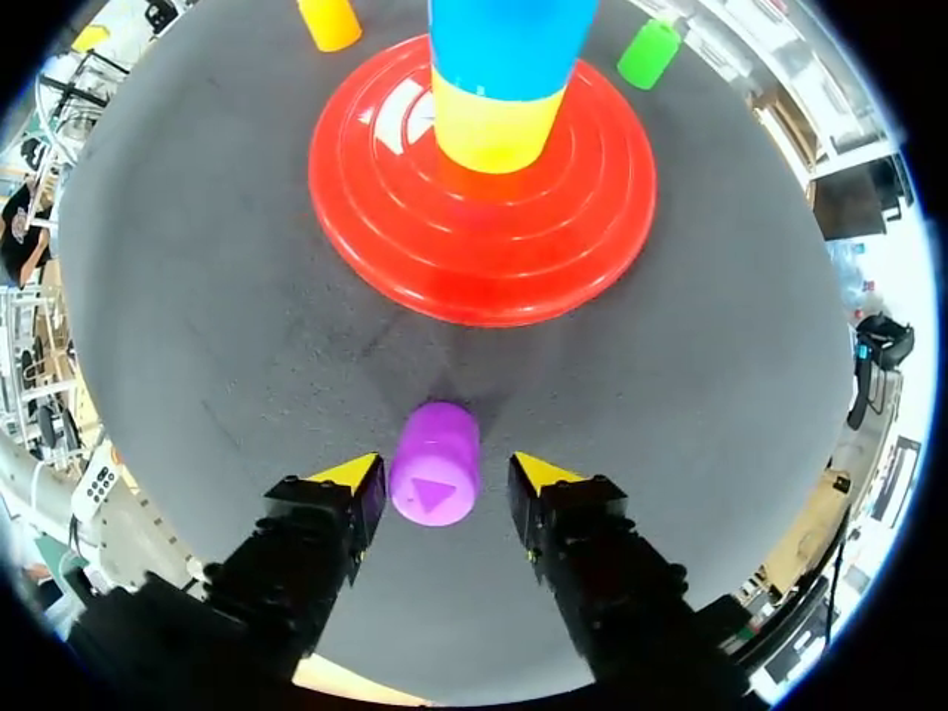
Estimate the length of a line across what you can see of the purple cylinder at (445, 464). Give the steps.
Physical size: about 3.1 cm
Endpoints: (391, 464), (479, 464)
Apparent size = 479 - 391 = 88 px
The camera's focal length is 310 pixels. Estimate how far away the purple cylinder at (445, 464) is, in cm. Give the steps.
Depth = focal length * physical size / apparent size = 310 * 3.1 / 88 = 10.9 cm
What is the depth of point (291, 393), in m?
0.148
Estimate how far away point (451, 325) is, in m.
0.142
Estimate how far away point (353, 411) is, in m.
0.148
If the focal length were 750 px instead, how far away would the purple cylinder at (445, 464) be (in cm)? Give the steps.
Depth = focal length * physical size / apparent size = 750 * 3.1 / 88 = 26.4 cm
